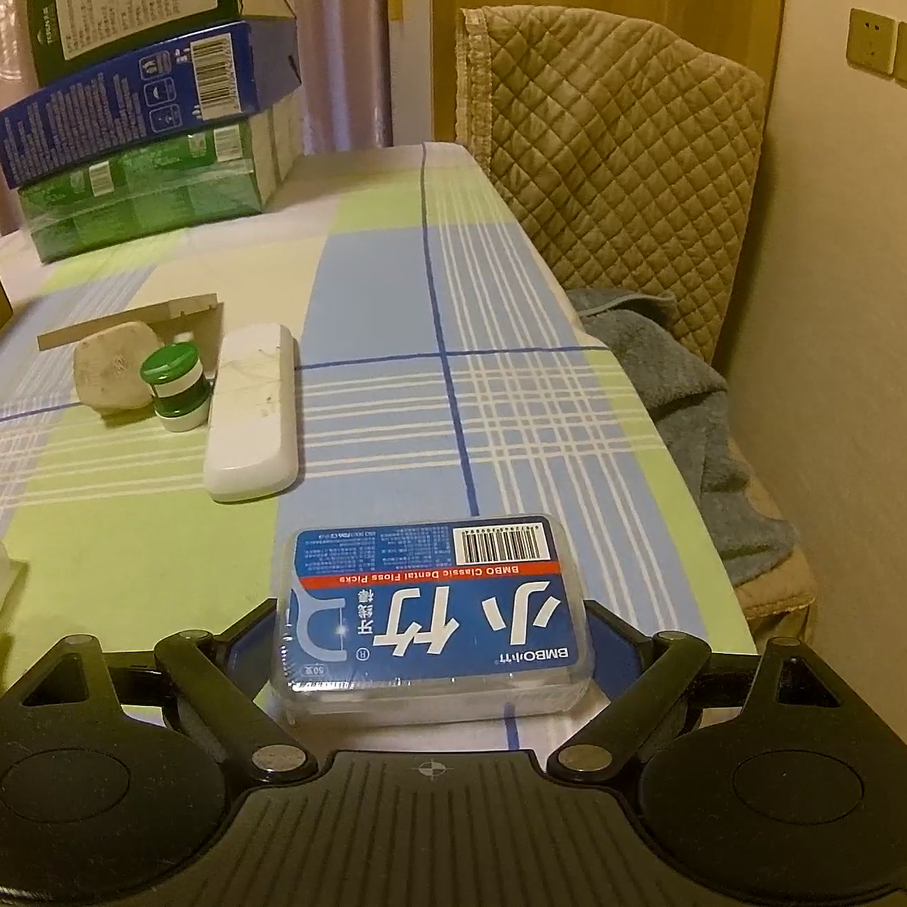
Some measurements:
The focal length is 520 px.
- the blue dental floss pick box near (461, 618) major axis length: 73 mm
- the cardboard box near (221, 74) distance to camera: 297 mm
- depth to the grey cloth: 549 mm
